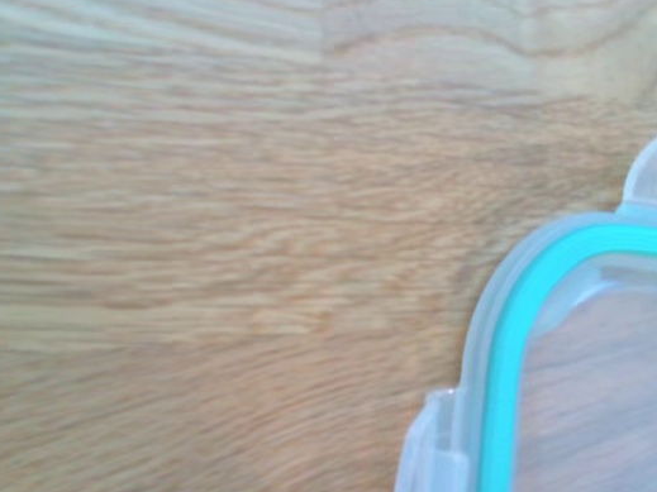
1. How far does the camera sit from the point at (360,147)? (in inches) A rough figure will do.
6 inches
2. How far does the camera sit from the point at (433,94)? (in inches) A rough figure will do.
6 inches
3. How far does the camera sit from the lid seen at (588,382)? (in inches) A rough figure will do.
7 inches
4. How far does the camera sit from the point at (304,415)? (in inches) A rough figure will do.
6 inches
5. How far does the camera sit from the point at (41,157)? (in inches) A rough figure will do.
5 inches
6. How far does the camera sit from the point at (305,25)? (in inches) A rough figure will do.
6 inches
